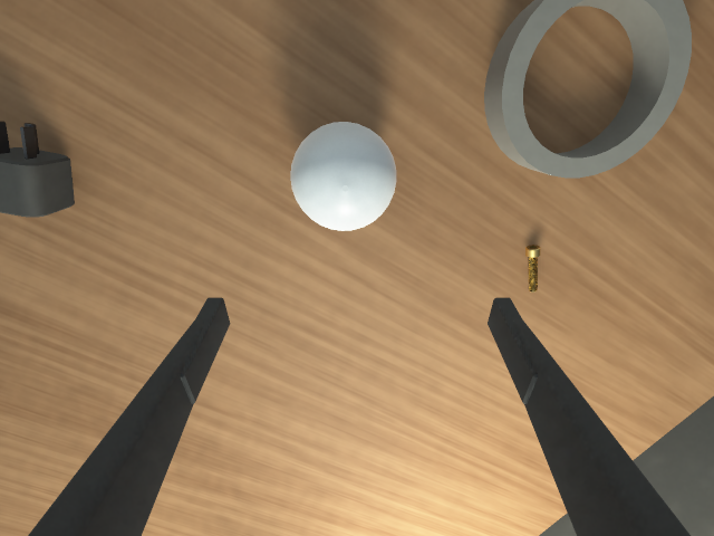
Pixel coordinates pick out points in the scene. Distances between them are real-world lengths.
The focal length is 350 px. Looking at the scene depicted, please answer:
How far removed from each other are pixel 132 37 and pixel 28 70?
0.059 metres

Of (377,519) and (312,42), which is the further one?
(377,519)

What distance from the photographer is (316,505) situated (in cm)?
34.3

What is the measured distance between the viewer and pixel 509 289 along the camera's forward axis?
25.9 cm

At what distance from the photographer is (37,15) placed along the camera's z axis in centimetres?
17.9

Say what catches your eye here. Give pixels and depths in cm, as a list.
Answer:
- ball (343,175): 16.4 cm
- plug (32,176): 17.9 cm
- bolt (532,256): 23.9 cm

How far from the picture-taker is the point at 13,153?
0.610ft

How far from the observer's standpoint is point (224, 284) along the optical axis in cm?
24.4

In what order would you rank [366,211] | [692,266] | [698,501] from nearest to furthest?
[366,211]
[692,266]
[698,501]

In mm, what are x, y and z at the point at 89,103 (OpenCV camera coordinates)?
(-148, -91, 196)

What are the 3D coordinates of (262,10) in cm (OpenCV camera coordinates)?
(-4.9, -13.3, 18.3)

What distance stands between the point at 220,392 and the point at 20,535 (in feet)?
0.874

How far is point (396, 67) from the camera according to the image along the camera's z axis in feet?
0.647

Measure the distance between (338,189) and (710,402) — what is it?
528mm

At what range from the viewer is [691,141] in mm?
223

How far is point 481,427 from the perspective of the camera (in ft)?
1.028

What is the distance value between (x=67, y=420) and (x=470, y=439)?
1.106 ft

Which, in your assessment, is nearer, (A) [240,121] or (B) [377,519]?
(A) [240,121]
